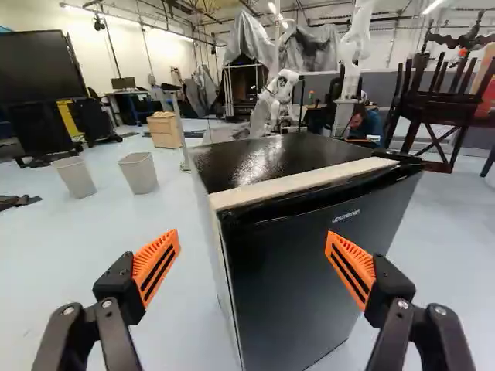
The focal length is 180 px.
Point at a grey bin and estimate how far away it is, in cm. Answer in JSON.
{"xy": [76, 176], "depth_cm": 184.2}
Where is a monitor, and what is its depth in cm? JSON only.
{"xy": [122, 82], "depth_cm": 516.6}
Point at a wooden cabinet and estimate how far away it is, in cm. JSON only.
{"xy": [164, 130], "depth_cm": 323.5}
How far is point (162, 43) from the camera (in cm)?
598.8
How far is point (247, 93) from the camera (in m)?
5.293
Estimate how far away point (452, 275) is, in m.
1.035
